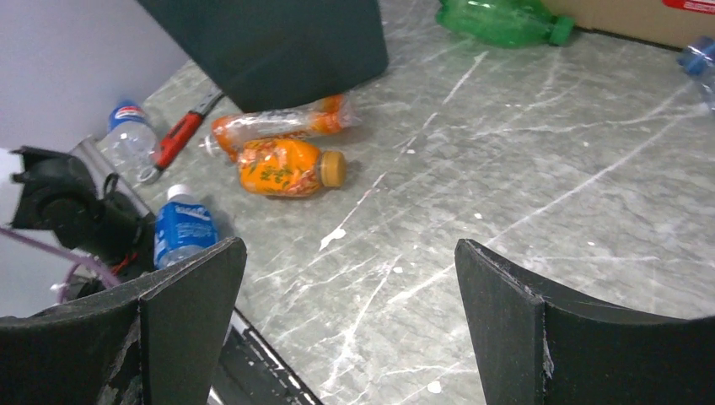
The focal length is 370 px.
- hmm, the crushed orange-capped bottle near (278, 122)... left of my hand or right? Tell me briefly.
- From what I can see, left.
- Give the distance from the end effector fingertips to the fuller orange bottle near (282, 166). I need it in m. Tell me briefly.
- Close to 0.273 metres.
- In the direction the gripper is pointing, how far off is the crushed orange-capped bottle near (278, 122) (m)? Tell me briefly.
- Around 0.262 metres to go.
